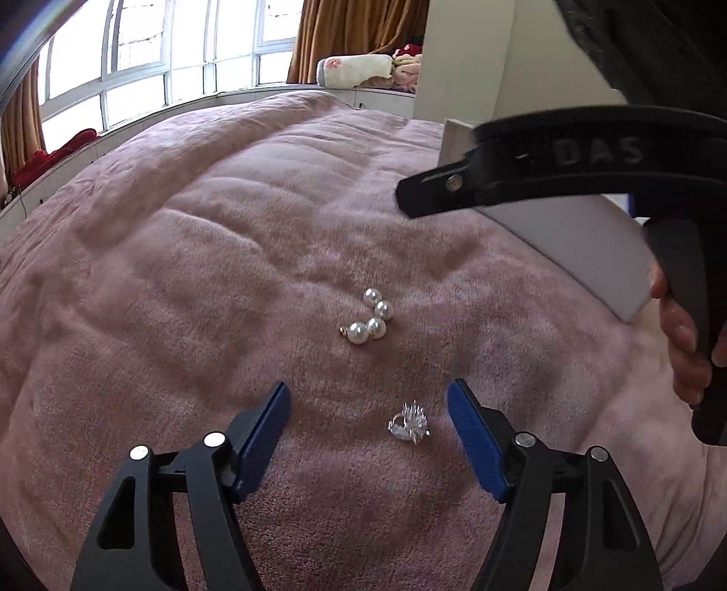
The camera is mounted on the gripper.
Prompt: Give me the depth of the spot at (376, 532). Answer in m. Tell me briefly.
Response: Close to 0.095 meters.

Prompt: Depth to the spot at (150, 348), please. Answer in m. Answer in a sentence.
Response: That's 0.121 meters.

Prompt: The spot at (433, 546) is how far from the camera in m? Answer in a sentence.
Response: The camera is 0.093 meters from the spot at (433, 546).

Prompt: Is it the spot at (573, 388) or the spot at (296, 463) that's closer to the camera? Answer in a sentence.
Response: That's the spot at (296, 463).

